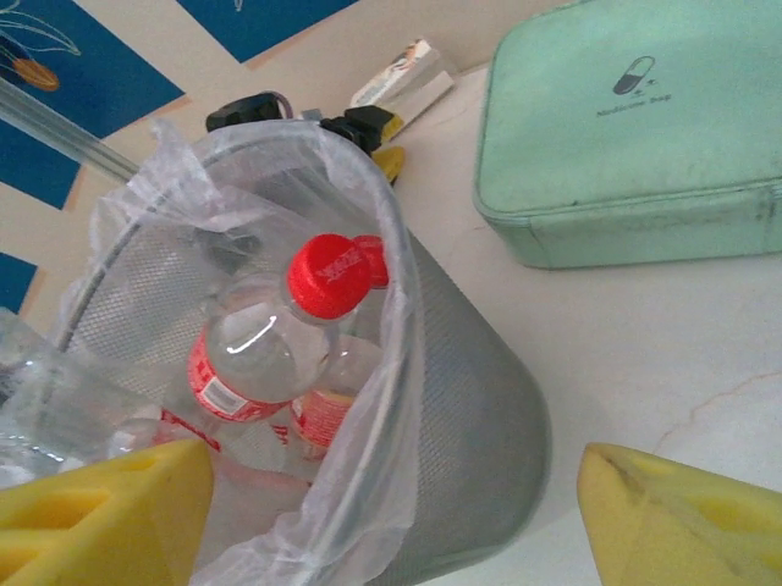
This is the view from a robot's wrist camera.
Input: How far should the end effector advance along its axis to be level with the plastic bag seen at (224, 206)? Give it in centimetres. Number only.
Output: 22
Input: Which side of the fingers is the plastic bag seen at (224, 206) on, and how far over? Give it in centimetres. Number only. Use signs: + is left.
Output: 11
